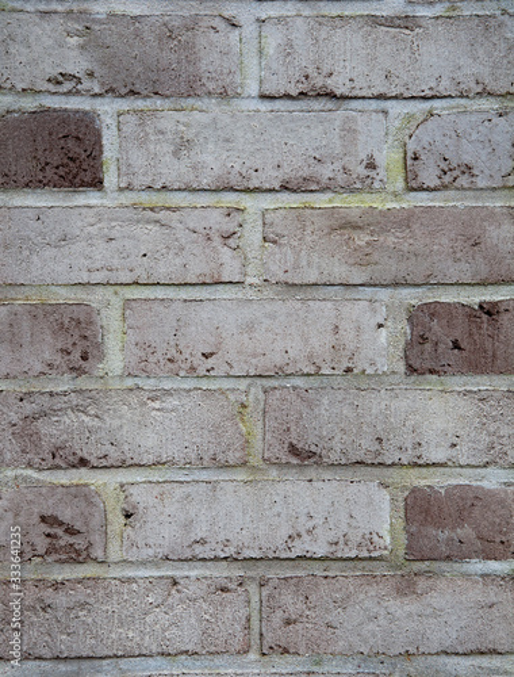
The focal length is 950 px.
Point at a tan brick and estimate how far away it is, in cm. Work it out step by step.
Position in the image: (256, 520)
Endpoints: (129, 520), (388, 517)
Size in pixels = √((388 - 129)² + (520 - 517)²) = 259 px
Actual size ≈ 21.0 cm
Depth = focal length × actual size / size in pixels = 950 × 21.0 / 259 = 77.0 cm
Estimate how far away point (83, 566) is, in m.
0.772
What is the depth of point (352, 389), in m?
0.772
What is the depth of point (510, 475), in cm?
77.5
